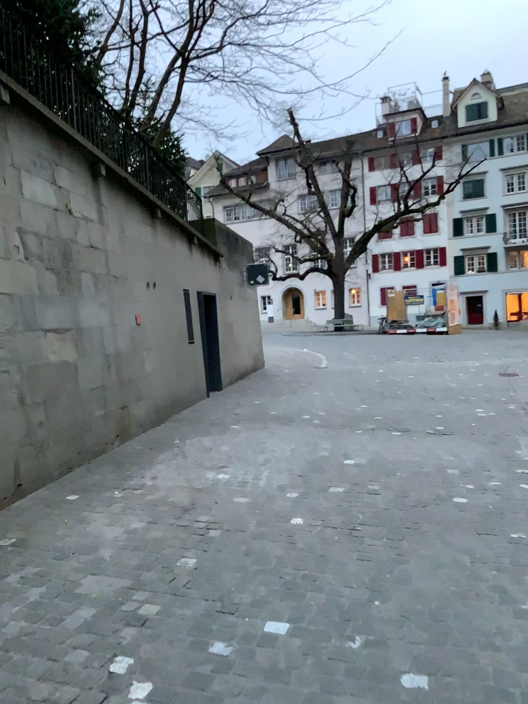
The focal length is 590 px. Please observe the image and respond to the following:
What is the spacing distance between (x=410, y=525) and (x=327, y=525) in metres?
0.52

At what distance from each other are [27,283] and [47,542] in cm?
227

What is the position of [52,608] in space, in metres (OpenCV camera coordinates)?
(-0.98, 1.23, 2.74)

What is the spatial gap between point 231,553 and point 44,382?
2.50 metres

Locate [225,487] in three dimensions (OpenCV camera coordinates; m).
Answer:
(-0.29, 1.12, 4.62)

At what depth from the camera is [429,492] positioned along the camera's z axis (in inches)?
172

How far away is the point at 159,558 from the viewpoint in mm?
3268

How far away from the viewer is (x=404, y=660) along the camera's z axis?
7.43 ft

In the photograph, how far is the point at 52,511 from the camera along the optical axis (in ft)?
13.5

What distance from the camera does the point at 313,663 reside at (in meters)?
2.26

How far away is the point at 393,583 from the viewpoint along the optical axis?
115 inches

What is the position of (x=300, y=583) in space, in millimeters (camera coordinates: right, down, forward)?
(185, 1193, 2936)

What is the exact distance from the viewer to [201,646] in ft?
7.81

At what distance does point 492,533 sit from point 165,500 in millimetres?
2224

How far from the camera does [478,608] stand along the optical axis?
2652 mm

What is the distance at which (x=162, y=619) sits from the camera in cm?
261
